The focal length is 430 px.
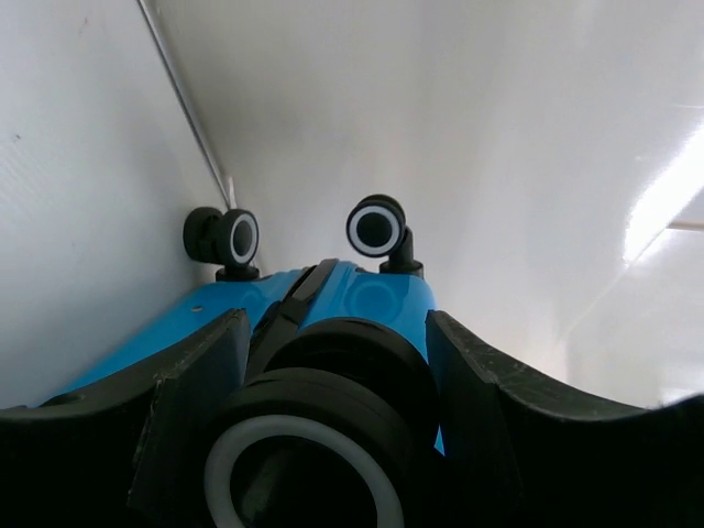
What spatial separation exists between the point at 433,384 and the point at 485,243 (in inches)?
19.18

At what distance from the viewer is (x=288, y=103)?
0.424 meters

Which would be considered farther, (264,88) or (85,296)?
(264,88)

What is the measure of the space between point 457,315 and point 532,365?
0.928ft

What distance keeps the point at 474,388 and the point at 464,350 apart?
0.54 inches

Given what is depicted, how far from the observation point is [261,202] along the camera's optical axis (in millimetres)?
565

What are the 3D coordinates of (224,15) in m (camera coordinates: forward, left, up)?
(0.356, 0.109, 0.212)

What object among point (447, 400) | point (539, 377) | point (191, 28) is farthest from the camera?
point (191, 28)

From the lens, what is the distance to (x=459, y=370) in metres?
0.102

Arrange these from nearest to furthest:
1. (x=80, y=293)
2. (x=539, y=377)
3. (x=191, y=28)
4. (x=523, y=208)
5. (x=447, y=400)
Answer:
1. (x=539, y=377)
2. (x=447, y=400)
3. (x=80, y=293)
4. (x=191, y=28)
5. (x=523, y=208)

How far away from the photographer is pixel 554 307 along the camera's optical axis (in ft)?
2.312

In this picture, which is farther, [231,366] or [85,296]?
[85,296]

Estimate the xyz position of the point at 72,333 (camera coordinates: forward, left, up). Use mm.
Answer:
(255, 169, -38)

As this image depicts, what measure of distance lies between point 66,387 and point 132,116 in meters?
0.193

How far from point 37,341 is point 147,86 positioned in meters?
0.209

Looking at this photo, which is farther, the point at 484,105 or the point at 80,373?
the point at 484,105

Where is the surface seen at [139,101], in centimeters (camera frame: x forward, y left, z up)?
(32.1, 16.2, 12.7)

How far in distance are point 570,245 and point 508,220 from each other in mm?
101

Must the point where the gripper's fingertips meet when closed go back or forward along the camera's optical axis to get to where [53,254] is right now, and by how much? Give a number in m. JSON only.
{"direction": "forward", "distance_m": 0.090}

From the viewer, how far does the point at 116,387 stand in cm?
8.0

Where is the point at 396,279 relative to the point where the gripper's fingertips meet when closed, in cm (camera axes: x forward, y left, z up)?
(19.4, -3.9, 0.8)

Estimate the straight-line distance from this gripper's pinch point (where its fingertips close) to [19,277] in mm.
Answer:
180

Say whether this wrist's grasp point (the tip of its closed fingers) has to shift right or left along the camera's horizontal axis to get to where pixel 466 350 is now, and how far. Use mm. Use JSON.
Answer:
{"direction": "right", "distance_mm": 32}

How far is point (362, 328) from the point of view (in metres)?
0.122

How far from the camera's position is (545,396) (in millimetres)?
73

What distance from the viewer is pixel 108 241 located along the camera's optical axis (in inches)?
11.29

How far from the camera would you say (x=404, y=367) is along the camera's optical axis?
115 millimetres
